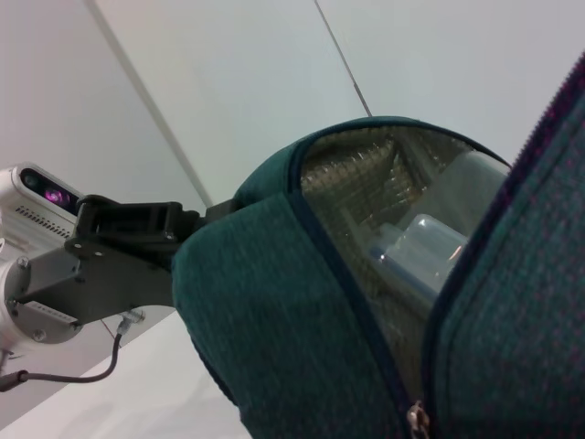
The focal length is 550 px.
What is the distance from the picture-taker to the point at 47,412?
0.663 meters

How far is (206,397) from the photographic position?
0.515 m

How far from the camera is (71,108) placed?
1.259 metres

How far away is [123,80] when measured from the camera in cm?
127.7

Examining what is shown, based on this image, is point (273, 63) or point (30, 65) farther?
point (30, 65)

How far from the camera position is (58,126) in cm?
125.7

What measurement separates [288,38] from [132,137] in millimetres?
745

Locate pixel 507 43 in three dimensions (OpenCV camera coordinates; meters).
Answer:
(0.166, -0.142, 0.443)

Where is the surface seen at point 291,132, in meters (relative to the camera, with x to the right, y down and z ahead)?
(-0.011, -0.128, 0.786)

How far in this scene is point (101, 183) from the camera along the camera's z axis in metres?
1.300

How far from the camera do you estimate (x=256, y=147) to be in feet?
2.970

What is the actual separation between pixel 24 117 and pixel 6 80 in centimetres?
8.3

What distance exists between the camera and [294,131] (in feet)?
2.544

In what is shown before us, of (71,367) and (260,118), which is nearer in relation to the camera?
(260,118)

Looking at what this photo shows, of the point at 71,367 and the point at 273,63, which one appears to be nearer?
the point at 273,63

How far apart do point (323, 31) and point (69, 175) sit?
87.4cm

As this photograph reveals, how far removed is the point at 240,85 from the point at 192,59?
138mm

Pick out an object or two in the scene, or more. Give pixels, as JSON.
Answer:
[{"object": "clear lunch box", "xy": [416, 251]}]
